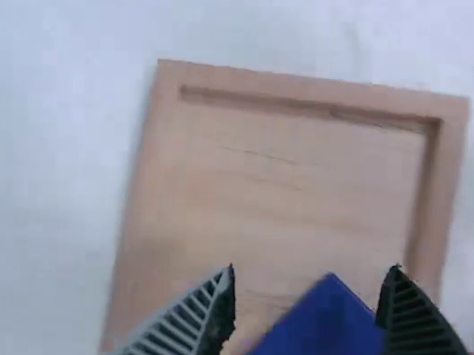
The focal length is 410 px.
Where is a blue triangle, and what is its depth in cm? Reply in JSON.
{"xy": [321, 338], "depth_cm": 15.1}
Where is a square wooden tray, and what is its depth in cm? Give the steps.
Pixel: (312, 83)
Edge pixels: (124, 210), (443, 266)
Size in pixels = sqrt((443 - 124)^2 + (266 - 210)^2) = 324 px
Real size ≈ 12.4 cm
Distance = focal length * real size / size in pixels = 410 * 12.4 / 324 = 15.7 cm
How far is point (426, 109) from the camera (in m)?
0.16
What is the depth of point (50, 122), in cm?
16.1
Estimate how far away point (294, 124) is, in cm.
16.1
